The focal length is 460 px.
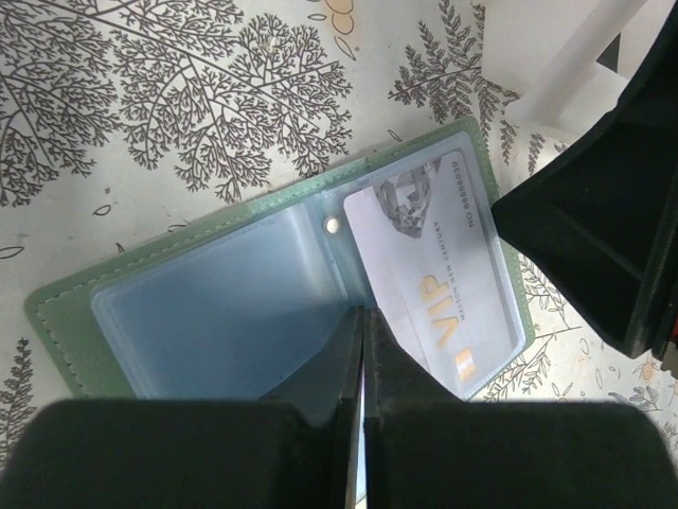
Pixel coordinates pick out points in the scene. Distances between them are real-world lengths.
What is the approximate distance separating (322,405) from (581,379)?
0.202m

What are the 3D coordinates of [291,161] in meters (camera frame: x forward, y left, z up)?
(0.141, 0.014, 0.028)

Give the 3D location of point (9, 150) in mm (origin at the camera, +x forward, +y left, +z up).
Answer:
(107, 74, 23)

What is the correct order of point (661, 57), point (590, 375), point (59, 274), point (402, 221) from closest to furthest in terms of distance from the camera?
1. point (661, 57)
2. point (59, 274)
3. point (402, 221)
4. point (590, 375)

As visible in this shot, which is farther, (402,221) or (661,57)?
(402,221)

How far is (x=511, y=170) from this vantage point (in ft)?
0.632

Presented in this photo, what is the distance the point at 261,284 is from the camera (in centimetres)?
13.6

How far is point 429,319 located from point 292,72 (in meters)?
0.095

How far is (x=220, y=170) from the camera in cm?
13.1

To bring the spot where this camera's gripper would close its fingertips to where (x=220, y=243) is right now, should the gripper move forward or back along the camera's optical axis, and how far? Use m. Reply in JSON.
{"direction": "back", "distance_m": 0.018}

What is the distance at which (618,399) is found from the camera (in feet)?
0.810

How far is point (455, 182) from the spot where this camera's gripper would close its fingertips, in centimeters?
6.1

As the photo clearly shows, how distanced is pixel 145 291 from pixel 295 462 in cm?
9.5

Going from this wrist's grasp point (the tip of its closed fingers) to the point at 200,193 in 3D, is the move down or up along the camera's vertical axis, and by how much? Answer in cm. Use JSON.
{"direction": "up", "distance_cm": 3.7}

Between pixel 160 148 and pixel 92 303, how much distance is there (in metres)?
0.043

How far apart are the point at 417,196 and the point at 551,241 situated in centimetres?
4.8

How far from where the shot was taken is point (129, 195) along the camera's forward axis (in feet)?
0.392

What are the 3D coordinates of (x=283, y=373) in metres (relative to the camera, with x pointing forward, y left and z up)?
(0.140, 0.017, -0.036)

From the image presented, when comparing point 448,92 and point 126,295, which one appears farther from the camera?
point 448,92

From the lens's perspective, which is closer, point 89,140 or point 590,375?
point 89,140

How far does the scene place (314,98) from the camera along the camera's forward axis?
0.475ft

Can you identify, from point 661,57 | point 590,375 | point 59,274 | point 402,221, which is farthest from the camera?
point 590,375

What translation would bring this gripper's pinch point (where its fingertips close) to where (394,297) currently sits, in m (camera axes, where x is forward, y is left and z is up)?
(0.006, -0.010, 0.006)

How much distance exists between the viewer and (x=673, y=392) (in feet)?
0.917

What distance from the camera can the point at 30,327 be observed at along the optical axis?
4.33 inches

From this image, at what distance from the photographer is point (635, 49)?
0.234 meters
